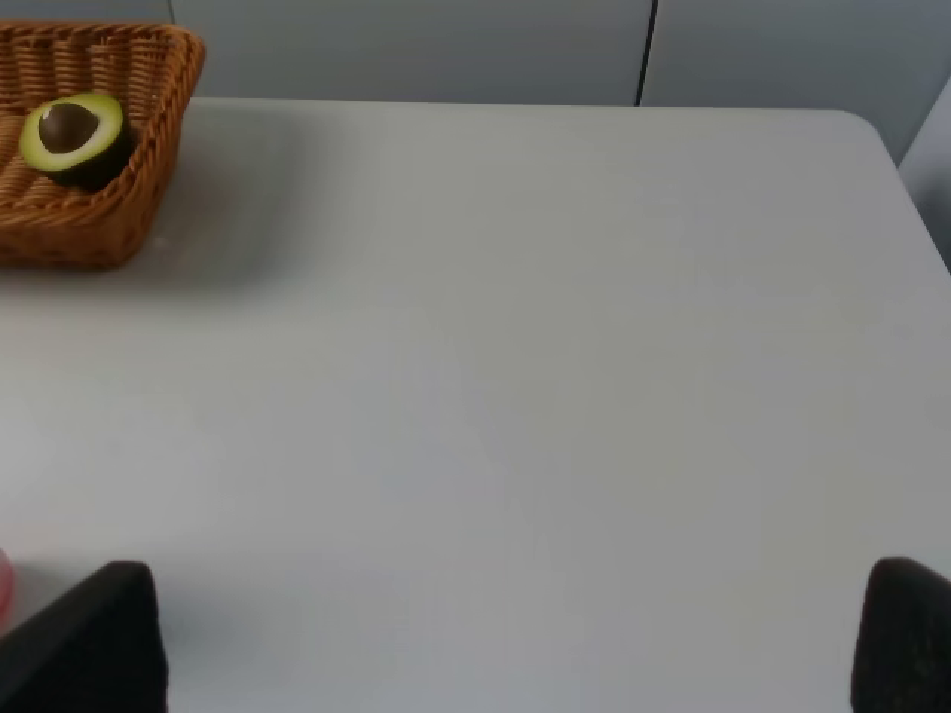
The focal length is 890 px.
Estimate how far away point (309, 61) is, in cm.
72.8
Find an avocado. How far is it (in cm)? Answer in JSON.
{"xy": [73, 134], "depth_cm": 53.4}
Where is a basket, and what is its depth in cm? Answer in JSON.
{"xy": [135, 165], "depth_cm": 49.5}
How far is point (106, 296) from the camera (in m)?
0.52
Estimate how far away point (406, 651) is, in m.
0.39
